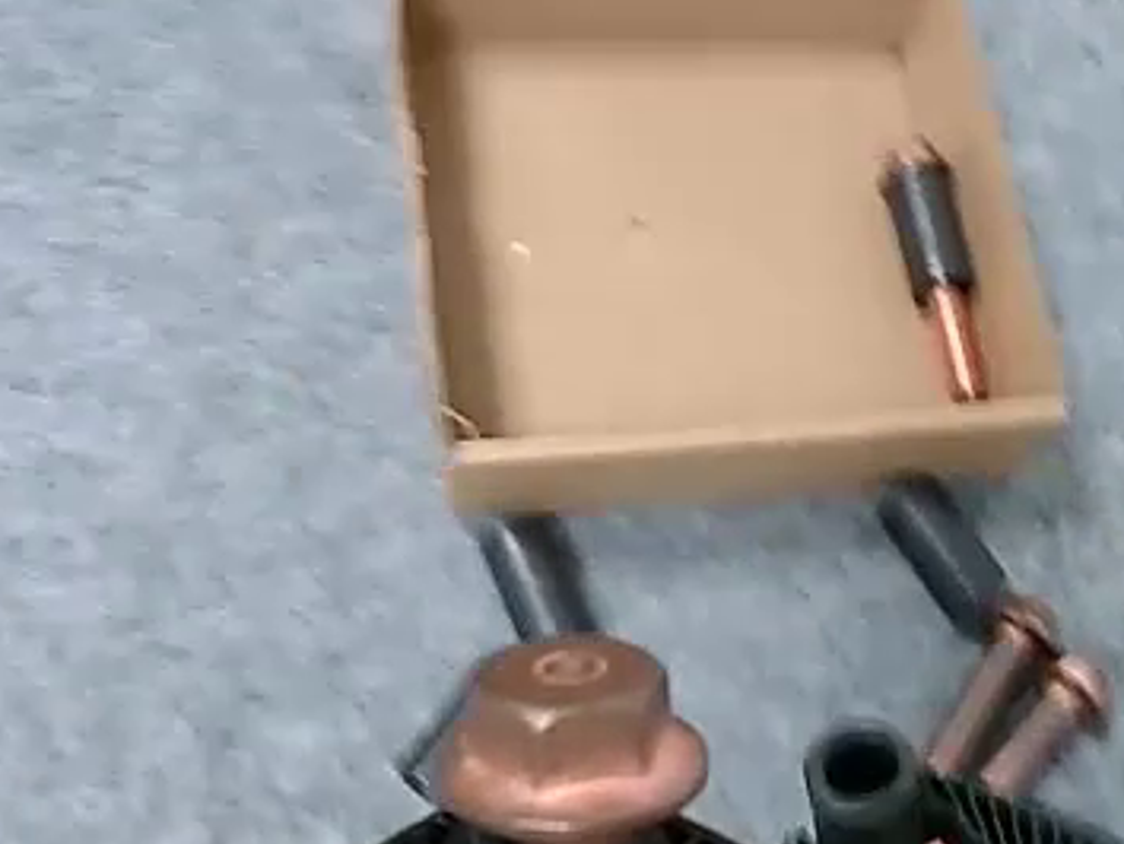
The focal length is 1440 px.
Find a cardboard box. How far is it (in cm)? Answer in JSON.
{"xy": [662, 103], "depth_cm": 42.0}
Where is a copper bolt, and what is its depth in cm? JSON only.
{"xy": [569, 753], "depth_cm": 11.9}
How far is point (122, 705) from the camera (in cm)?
35.6
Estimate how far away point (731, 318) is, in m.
0.407
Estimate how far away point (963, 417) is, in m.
0.346
